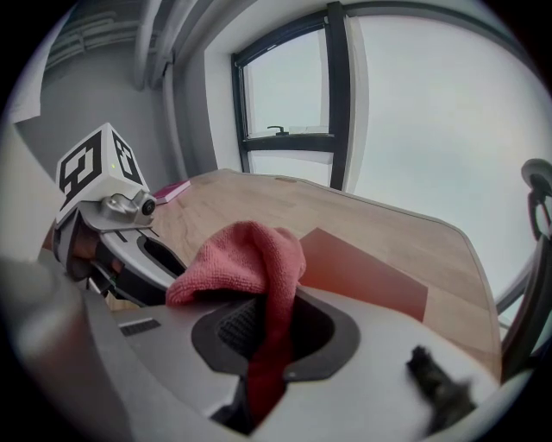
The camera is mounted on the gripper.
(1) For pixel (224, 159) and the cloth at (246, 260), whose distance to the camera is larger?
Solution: Pixel (224, 159)
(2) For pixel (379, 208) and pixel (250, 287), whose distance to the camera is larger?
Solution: Pixel (379, 208)
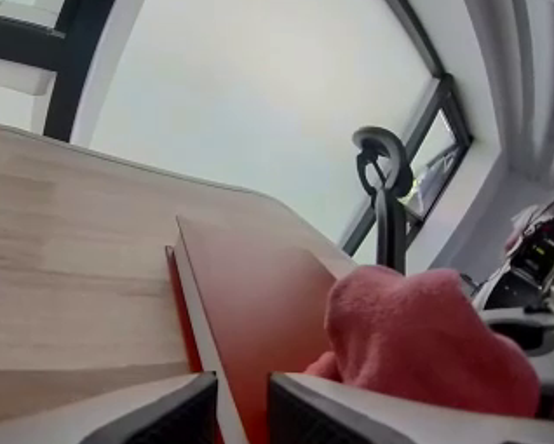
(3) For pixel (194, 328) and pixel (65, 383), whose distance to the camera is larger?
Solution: Pixel (194, 328)
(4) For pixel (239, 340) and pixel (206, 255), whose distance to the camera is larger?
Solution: Pixel (206, 255)
